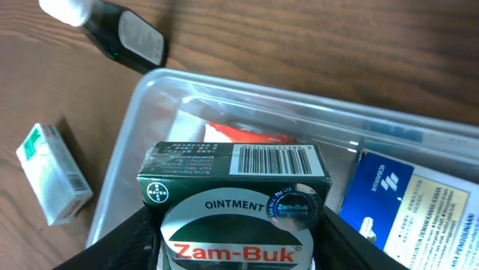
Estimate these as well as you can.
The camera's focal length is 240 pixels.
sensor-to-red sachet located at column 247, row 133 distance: 18.7 cm
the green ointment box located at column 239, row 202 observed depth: 7.5 cm
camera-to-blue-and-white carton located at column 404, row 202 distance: 14.2 cm
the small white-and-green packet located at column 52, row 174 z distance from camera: 27.4 cm
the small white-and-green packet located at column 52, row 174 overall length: 12.5 cm
